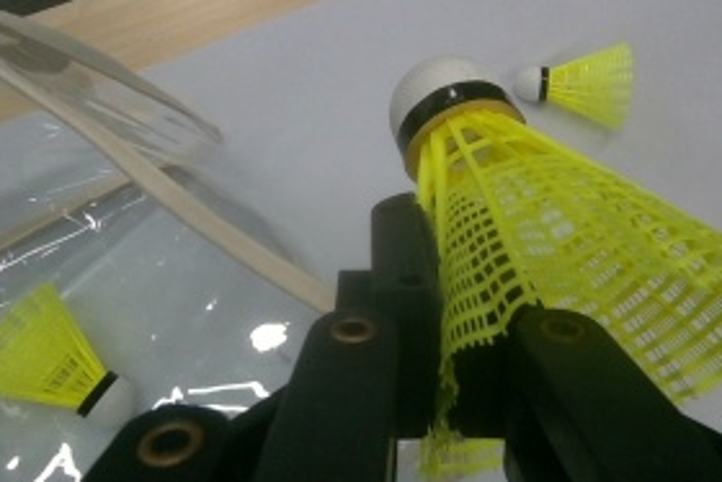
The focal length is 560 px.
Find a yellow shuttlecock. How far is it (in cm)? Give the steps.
Pixel: (586, 83)
Edge pixels: (514, 86), (630, 86)
Size in pixels = 630 - 514 = 116 px
Actual size ~ 8.2 cm
Depth = focal length * actual size / size in pixels = 560 * 8.2 / 116 = 39.6 cm
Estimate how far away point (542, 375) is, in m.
0.064
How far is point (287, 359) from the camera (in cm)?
33.2
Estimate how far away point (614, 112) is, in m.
0.412
